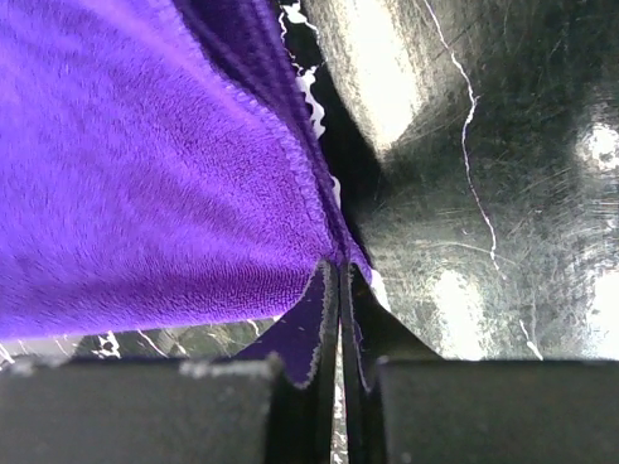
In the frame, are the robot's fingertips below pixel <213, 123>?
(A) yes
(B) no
(A) yes

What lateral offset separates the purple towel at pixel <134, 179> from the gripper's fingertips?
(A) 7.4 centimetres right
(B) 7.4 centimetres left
(B) 7.4 centimetres left

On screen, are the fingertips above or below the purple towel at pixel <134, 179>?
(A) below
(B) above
(A) below

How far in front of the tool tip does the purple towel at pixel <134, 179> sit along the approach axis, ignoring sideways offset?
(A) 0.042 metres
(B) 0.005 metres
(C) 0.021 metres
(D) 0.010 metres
(A) 0.042 metres

